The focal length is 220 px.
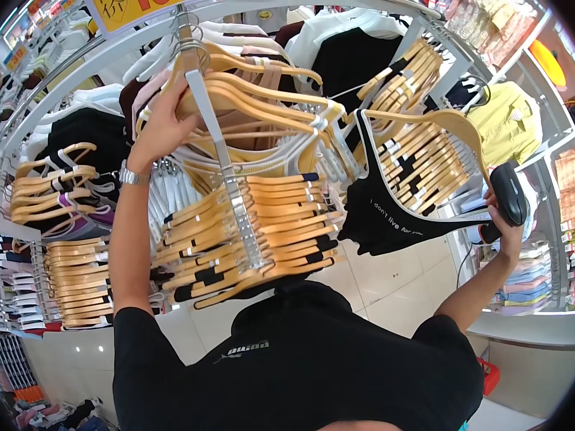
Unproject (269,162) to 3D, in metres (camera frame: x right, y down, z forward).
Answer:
(-0.038, -0.113, 0.457)

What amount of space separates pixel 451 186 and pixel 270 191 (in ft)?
1.464

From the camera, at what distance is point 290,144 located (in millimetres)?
415

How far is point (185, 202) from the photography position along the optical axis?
0.687 m

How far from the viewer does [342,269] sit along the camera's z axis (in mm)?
1432

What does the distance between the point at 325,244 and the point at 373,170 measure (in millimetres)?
198

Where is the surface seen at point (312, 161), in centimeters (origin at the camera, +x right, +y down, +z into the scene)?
(6.0, -13.1, 52.9)

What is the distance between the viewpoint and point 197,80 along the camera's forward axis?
7.49 inches

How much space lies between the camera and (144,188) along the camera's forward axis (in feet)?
0.912

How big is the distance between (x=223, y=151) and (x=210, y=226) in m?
0.148

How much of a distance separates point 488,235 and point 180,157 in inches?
26.60

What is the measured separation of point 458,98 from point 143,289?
5.851 ft

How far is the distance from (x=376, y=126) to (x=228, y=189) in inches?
18.43

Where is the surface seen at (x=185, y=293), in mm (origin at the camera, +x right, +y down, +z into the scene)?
(-202, 157, 386)

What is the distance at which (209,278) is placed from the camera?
0.389 m

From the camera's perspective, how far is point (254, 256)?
11.48 inches

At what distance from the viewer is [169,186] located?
2.138 ft

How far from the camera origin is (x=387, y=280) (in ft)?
4.607
